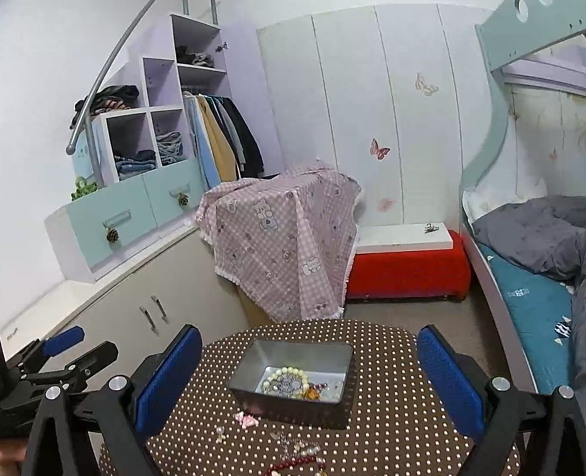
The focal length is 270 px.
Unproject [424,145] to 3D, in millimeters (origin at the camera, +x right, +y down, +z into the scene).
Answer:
(763, -560, 1392)

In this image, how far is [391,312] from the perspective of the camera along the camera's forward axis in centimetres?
143.2

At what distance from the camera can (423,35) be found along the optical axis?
1.105m

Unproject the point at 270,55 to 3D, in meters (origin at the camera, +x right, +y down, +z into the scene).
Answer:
(-0.160, -1.181, 1.453)

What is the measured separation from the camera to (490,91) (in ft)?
3.536

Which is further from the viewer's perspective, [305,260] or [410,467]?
[305,260]

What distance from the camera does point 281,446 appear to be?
0.254 m

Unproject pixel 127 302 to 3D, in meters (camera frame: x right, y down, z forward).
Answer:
(-0.568, 0.211, 0.775)

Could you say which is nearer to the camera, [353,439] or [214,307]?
[353,439]

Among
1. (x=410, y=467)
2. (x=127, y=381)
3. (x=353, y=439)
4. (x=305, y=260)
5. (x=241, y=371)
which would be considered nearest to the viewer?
(x=127, y=381)

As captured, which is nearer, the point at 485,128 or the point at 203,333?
the point at 203,333

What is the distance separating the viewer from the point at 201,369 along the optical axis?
1.331 ft

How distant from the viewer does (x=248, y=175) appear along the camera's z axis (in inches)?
60.81

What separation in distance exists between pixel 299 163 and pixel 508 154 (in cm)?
135.4

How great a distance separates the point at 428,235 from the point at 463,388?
1505 mm

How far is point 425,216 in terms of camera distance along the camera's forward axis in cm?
155.3

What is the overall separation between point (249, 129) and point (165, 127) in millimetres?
569

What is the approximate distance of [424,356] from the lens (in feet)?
0.315

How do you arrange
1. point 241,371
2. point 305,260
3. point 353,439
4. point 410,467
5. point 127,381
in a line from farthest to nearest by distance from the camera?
point 305,260
point 241,371
point 353,439
point 410,467
point 127,381

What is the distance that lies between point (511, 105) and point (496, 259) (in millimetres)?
993

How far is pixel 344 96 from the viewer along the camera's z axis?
1436 millimetres

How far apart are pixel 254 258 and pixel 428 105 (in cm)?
128.8

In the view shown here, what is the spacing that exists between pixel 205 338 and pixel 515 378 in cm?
123.7
